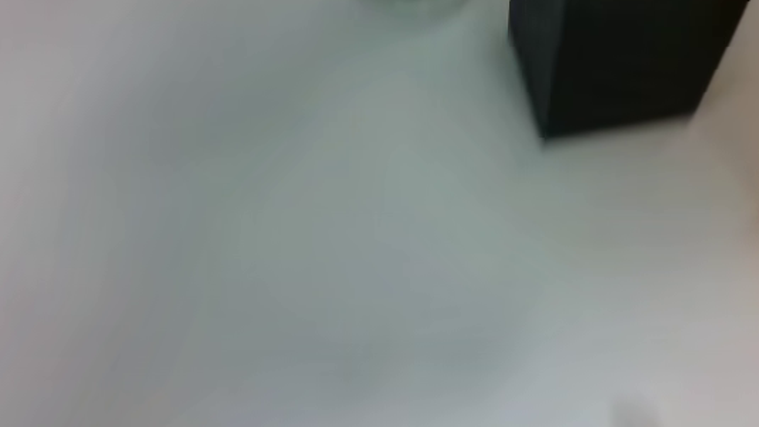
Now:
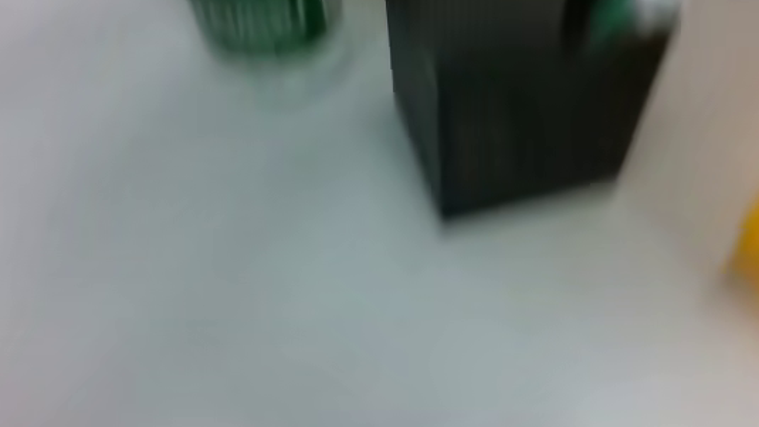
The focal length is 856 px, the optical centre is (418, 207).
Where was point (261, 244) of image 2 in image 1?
[387, 140]
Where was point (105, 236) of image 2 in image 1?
[261, 120]
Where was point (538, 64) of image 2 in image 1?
[644, 4]
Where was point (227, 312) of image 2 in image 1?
[357, 191]
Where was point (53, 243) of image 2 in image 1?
[219, 121]
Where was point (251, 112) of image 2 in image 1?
[385, 31]
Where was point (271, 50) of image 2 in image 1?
out of view
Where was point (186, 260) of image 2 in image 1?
[325, 146]
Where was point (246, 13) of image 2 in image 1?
out of view
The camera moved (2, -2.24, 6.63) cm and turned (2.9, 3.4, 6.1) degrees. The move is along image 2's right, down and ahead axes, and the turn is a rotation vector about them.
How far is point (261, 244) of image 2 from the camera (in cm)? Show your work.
In image 1: (387, 140)
Lens distortion: small
With the camera's turn undone = (387, 140) rotated by (-2.9, -3.4, -6.1) degrees = (332, 190)
Shift in x = 332 - 261 = 71 px
Pixels from centre = 332 - 418 = -86 px
Depth = (focal length * move right - pixels from centre * move ahead) / shift = (856 * 2 - (-86) * 6.63) / 71 = (1712 - (-570.18)) / 71 = 2282.18 / 71 = 32.1 cm
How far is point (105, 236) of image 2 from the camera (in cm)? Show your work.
In image 1: (261, 120)
Lens distortion: small
With the camera's turn undone = (261, 120) rotated by (-2.9, -3.4, -6.1) degrees = (202, 183)
Shift in x = 202 - 105 = 97 px
Pixels from centre = 202 - 418 = -216 px
Depth = (focal length * move right - pixels from centre * move ahead) / shift = (856 * 2 - (-216) * 6.63) / 97 = (1712 - (-1432.08)) / 97 = 3144.08 / 97 = 32.4 cm
